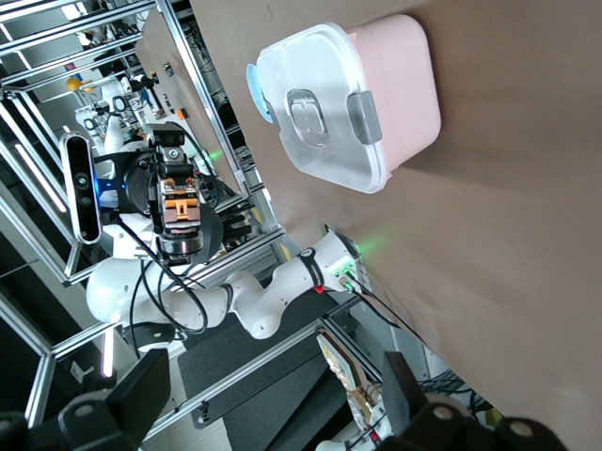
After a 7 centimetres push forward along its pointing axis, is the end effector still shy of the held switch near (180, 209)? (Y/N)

Y

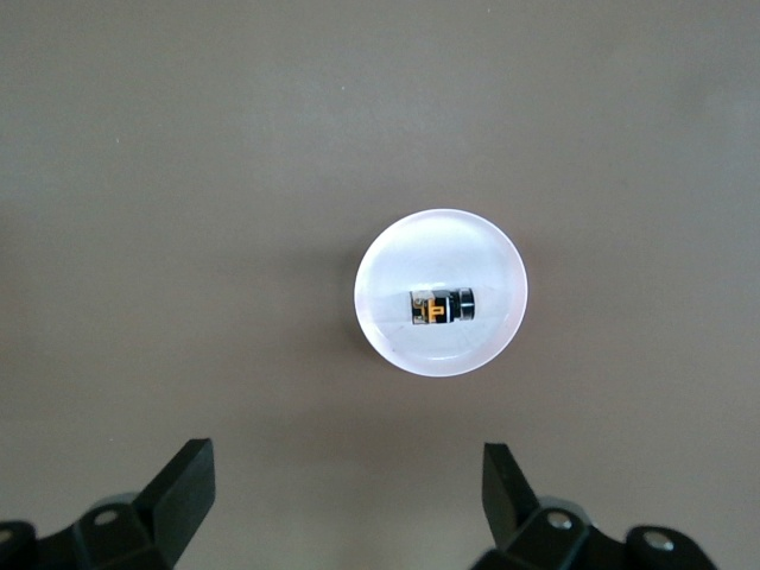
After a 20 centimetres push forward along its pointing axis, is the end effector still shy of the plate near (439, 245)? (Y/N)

Y

